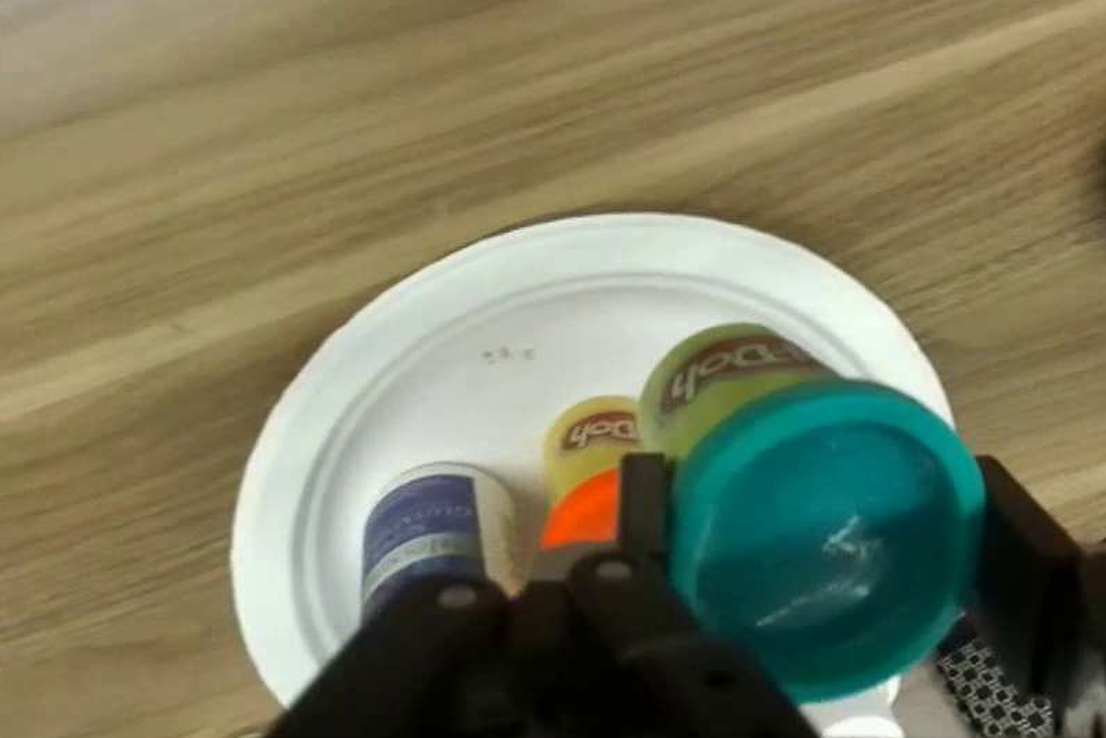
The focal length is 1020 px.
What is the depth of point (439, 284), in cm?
25.5
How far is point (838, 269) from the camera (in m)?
0.275
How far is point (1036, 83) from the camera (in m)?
0.280
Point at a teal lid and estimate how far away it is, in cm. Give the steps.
Pixel: (828, 551)
Edges: (712, 431), (949, 626)
Apparent size = √((949 − 712)² + (626 − 431)²) = 307 px
Actual size ≈ 4.8 cm
Distance = focal length × actual size / apparent size = 1020 × 4.8 / 307 = 15.9 cm
